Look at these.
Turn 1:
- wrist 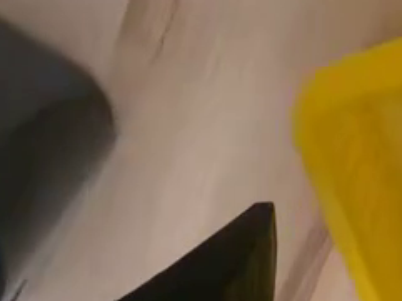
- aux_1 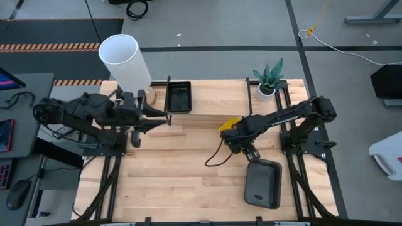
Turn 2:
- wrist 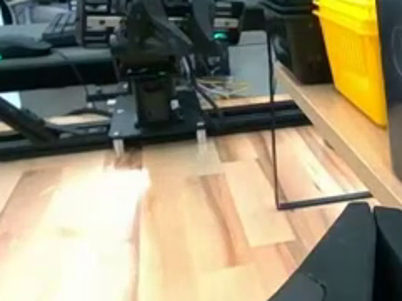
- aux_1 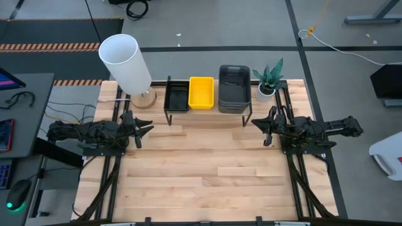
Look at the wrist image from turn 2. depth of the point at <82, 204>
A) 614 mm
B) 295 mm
A) 614 mm
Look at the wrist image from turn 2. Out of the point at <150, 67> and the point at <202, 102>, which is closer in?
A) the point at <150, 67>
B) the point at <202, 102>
A) the point at <150, 67>
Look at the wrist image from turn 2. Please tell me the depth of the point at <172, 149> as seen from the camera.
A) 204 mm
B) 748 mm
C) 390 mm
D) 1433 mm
B) 748 mm
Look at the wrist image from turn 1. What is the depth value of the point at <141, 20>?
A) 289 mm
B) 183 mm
B) 183 mm
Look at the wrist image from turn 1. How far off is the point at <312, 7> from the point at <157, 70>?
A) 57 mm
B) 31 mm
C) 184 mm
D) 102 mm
A) 57 mm
